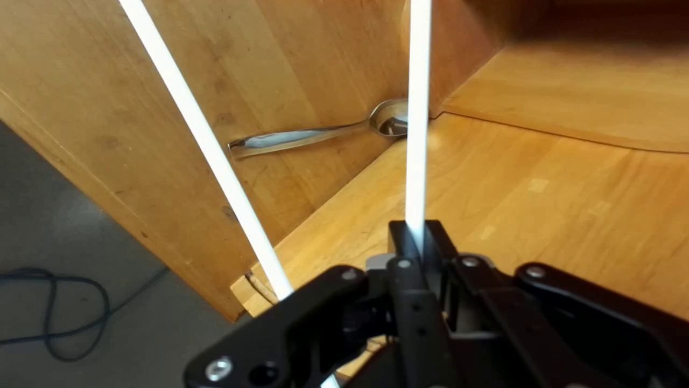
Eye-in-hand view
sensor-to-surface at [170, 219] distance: 321 mm
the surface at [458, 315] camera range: 125 mm
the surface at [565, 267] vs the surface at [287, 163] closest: the surface at [565, 267]
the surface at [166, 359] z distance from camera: 1212 mm
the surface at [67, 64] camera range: 253 mm
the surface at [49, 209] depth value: 918 mm
